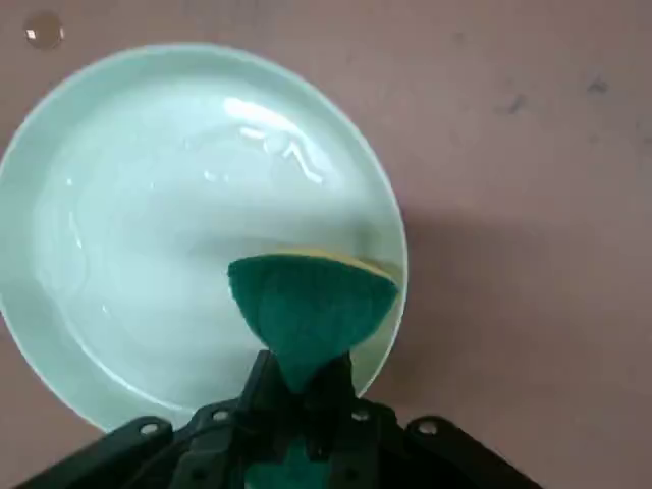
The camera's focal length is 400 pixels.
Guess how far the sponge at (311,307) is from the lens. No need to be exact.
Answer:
It's about 128mm away.
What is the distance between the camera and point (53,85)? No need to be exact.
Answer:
Close to 177mm.
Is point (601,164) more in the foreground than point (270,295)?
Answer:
No.
